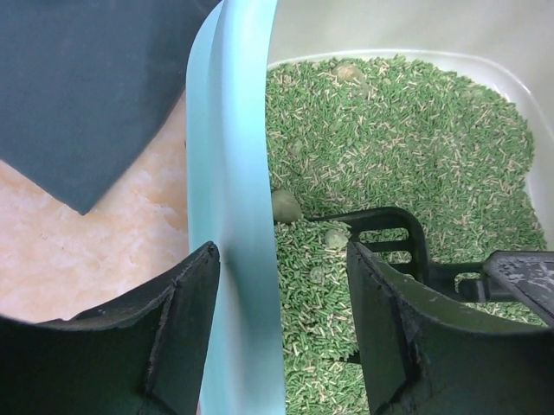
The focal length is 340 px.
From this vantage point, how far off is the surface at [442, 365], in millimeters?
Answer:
61
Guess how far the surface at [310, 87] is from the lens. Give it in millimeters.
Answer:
281
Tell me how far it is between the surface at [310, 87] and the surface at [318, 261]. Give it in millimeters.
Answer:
143
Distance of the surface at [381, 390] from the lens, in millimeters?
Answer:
98
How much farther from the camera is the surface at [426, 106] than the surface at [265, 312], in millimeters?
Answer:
175
